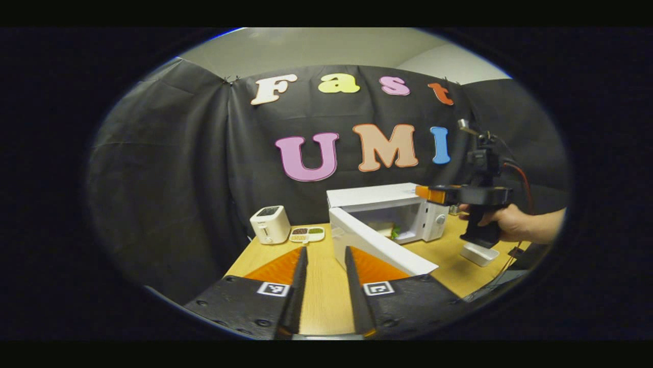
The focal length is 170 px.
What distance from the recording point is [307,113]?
28.01 inches

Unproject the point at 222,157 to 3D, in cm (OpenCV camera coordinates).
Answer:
(-55.3, -19.0, 71.9)

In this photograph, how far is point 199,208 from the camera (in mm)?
572

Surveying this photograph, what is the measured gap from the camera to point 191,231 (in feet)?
1.658

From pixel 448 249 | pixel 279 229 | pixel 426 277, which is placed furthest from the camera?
pixel 279 229

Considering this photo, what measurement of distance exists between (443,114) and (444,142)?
20.7 centimetres

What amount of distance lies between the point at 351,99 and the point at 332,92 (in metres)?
0.103

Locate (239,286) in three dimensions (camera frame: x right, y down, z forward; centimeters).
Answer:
(-4.5, 5.7, 6.0)

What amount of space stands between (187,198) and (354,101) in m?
0.931

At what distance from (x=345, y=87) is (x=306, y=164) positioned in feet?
1.643

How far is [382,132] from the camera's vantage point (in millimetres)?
741

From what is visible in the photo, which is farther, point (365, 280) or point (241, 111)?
point (241, 111)

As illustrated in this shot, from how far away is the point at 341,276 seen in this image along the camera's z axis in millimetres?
423

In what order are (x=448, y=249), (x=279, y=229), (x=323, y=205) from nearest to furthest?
(x=448, y=249), (x=279, y=229), (x=323, y=205)

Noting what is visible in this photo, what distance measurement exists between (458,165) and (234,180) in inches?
52.33

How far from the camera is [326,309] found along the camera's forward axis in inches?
11.44

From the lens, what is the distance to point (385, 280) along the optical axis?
0.262ft

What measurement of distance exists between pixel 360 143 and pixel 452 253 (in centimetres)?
67.7

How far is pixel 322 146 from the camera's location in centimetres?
75.3

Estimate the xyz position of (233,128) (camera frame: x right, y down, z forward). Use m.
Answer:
(-0.500, -0.368, 0.708)

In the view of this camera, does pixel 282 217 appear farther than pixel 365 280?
Yes

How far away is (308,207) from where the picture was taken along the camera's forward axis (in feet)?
2.701

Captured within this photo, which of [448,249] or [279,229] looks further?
[279,229]
